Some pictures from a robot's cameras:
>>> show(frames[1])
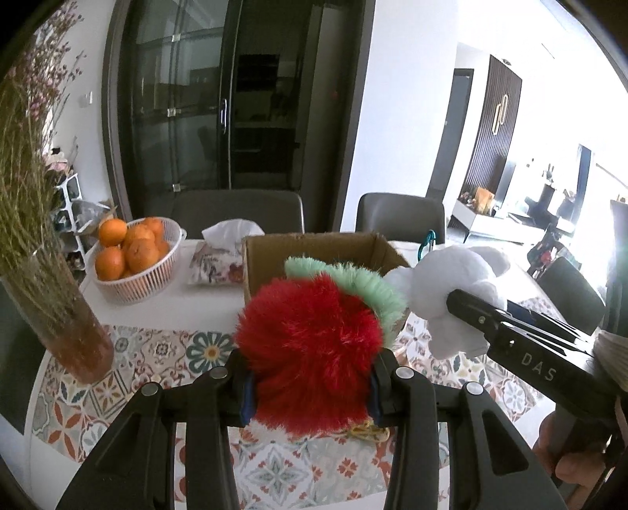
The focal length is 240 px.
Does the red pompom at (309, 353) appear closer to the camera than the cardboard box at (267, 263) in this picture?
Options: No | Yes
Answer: Yes
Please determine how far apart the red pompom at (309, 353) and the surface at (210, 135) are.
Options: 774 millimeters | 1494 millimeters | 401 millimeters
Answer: 1494 millimeters
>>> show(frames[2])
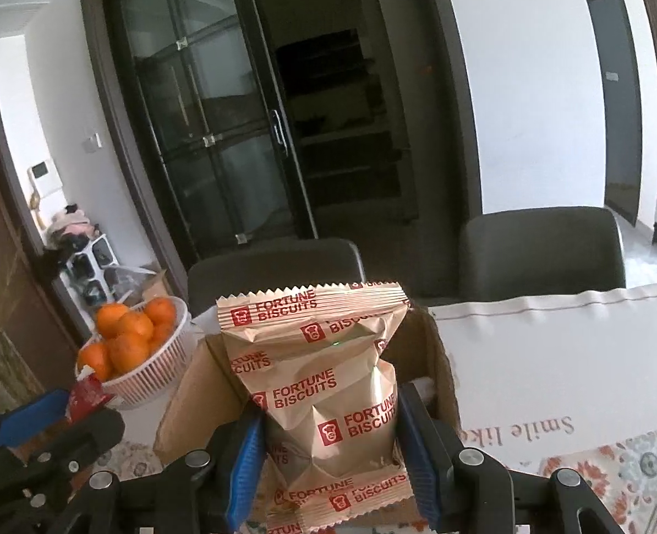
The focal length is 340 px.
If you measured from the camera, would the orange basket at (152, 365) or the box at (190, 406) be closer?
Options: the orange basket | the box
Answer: the box
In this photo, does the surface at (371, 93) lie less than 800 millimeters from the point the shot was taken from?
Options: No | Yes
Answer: No
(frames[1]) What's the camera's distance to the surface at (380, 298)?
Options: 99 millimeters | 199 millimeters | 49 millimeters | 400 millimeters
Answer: 99 millimeters
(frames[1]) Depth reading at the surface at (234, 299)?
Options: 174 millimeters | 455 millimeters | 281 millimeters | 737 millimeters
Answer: 455 millimeters
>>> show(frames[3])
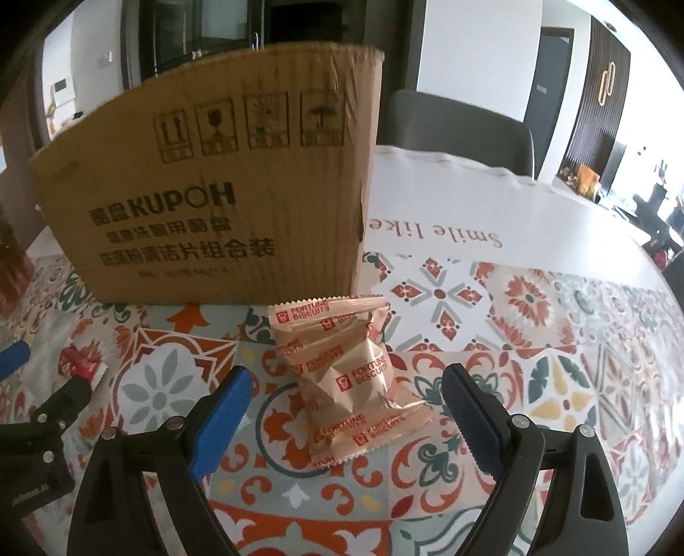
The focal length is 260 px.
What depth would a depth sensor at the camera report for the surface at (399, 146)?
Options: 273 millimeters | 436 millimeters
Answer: 436 millimeters
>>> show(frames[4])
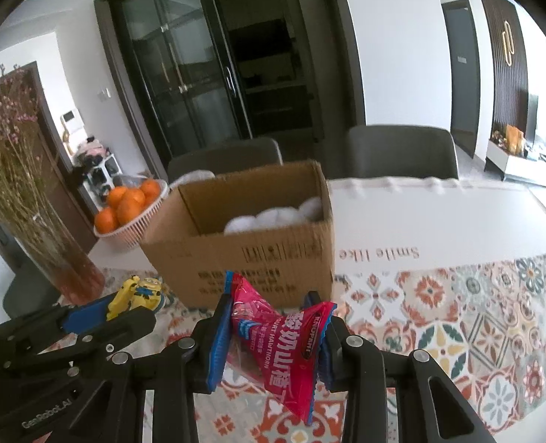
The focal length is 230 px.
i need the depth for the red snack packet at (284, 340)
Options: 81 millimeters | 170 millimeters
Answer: 81 millimeters
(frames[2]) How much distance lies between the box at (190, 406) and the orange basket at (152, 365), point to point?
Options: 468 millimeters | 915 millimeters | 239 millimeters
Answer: 239 millimeters
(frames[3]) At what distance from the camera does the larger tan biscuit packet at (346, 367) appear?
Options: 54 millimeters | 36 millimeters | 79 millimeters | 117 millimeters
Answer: 117 millimeters
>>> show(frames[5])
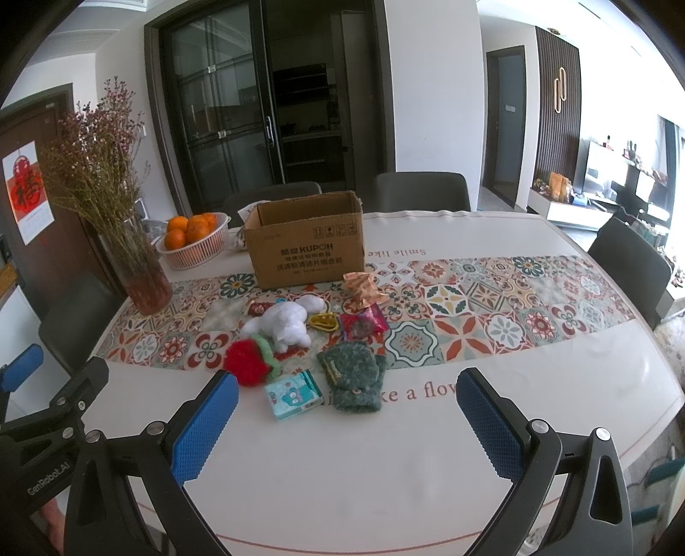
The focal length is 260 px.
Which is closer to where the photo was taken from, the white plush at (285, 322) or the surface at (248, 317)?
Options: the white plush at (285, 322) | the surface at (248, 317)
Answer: the white plush at (285, 322)
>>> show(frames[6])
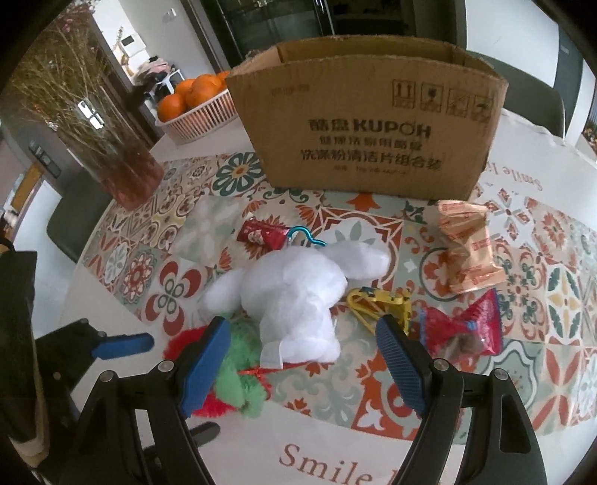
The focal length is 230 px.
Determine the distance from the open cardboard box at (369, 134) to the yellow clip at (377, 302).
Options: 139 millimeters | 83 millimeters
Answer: 139 millimeters
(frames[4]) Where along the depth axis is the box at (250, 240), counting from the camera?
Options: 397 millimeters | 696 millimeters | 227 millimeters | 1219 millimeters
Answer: 227 millimeters
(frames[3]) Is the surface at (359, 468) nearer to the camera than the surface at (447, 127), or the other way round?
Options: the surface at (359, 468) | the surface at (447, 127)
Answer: the surface at (359, 468)
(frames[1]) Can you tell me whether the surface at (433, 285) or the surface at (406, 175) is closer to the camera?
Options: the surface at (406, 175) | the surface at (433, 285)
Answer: the surface at (433, 285)
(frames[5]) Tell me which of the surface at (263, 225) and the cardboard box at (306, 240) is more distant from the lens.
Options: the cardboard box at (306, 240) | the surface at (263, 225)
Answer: the surface at (263, 225)
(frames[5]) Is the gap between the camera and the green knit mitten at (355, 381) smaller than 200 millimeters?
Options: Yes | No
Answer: No
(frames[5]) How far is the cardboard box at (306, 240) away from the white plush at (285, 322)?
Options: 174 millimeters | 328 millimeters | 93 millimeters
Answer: 174 millimeters
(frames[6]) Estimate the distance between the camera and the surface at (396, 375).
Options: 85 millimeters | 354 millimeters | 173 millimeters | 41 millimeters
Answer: 85 millimeters
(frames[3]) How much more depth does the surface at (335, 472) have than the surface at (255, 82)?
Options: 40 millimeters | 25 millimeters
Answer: 40 millimeters
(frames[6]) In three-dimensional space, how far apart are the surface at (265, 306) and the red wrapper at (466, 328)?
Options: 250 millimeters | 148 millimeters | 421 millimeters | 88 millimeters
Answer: 148 millimeters
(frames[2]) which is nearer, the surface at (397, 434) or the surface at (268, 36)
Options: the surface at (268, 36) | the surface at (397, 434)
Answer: the surface at (397, 434)
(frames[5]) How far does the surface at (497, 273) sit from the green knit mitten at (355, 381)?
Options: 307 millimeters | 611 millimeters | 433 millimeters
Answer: 433 millimeters
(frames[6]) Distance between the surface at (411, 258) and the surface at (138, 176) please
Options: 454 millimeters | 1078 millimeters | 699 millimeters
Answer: 454 millimeters
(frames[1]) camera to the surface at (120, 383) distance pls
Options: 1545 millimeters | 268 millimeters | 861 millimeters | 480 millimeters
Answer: 268 millimeters
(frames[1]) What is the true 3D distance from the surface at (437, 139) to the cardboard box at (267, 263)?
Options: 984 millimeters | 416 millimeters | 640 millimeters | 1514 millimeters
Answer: 1514 millimeters
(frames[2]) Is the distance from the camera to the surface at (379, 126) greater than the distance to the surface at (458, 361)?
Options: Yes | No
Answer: Yes
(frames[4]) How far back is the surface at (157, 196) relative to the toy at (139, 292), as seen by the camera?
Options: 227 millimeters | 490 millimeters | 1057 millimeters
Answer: 490 millimeters
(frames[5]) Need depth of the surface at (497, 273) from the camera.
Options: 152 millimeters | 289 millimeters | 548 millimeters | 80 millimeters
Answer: 548 millimeters
